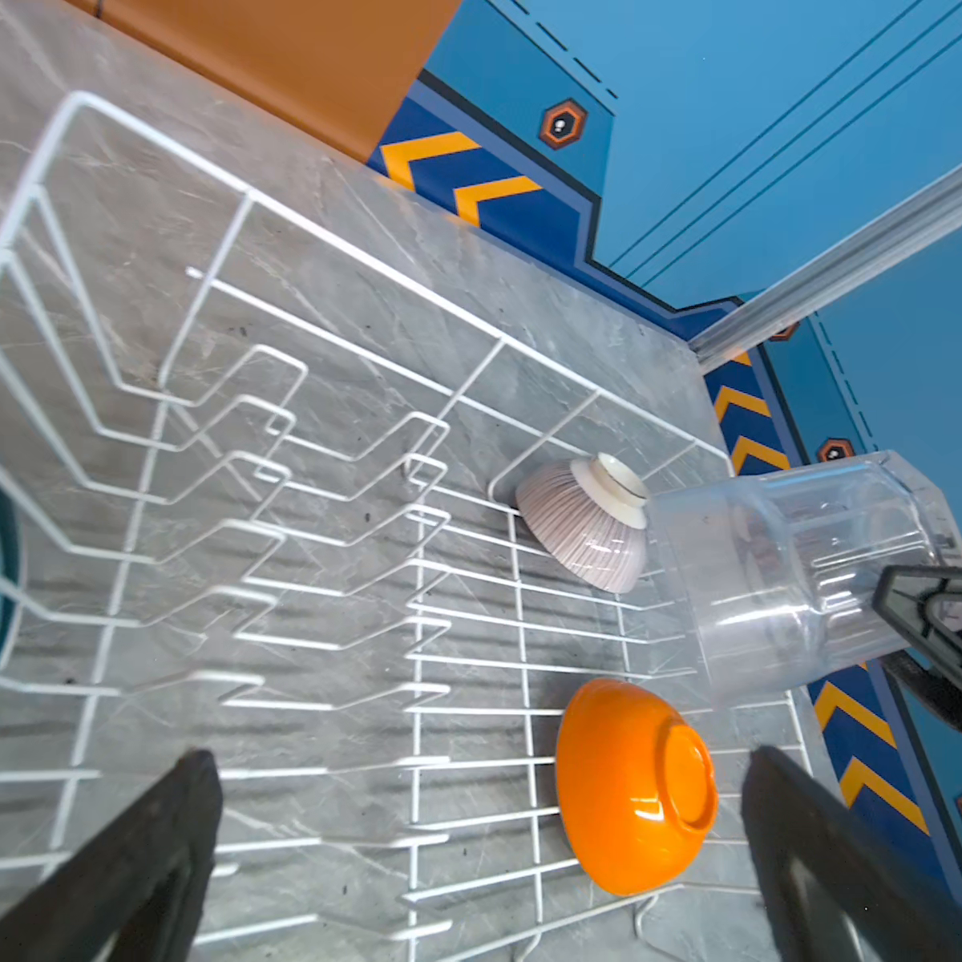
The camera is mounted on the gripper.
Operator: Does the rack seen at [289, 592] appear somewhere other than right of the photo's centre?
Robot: Yes.
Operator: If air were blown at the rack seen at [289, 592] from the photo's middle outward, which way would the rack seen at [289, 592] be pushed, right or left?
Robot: Left.
